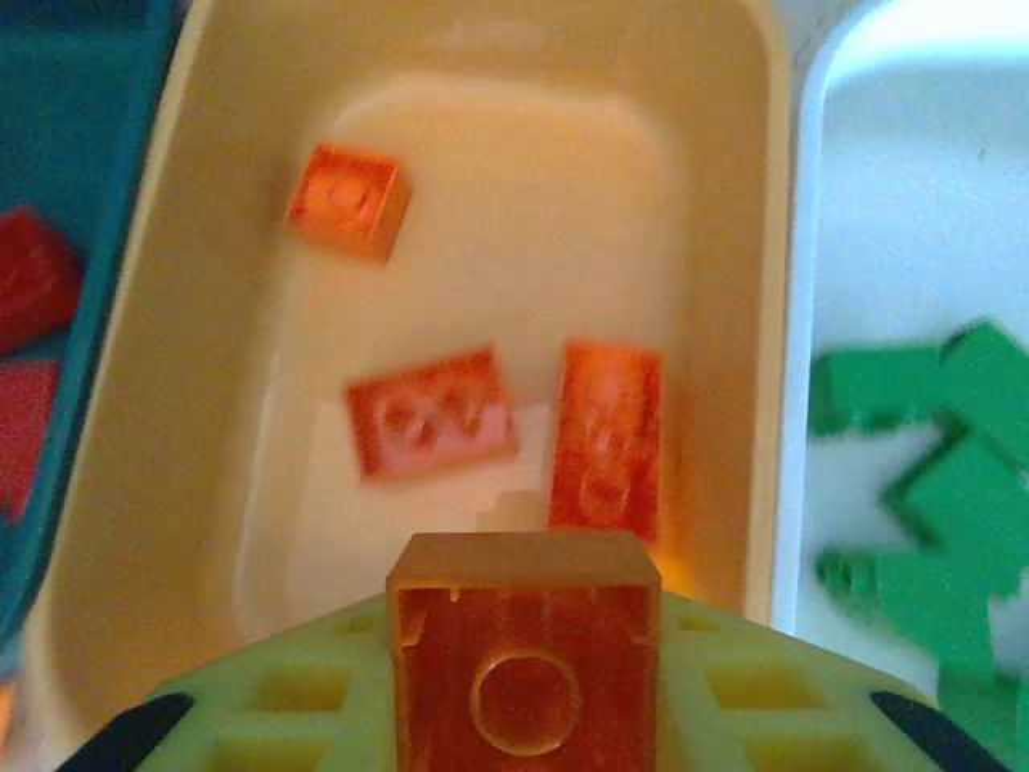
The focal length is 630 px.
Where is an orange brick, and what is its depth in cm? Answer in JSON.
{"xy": [523, 642], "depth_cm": 6.8}
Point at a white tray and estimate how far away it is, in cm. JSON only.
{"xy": [917, 193], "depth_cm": 21.7}
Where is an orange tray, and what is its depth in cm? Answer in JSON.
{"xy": [722, 193], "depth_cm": 18.8}
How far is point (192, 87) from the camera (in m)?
0.17
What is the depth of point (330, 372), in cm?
21.2
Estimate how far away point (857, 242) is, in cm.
21.5
